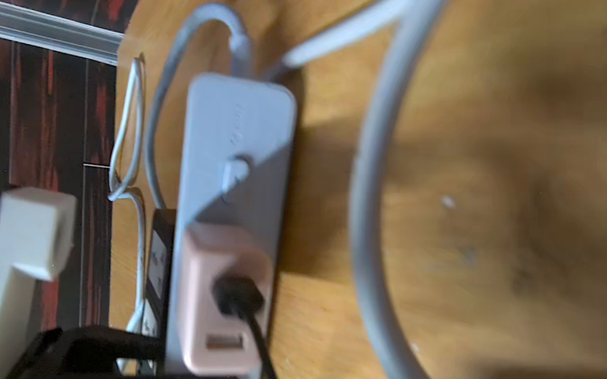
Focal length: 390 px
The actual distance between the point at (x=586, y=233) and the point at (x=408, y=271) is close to 4.3 cm.
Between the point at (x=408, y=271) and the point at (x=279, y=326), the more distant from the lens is the point at (x=279, y=326).
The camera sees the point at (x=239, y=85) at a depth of 15.0 cm.
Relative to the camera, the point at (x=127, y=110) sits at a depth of 49.0 cm.
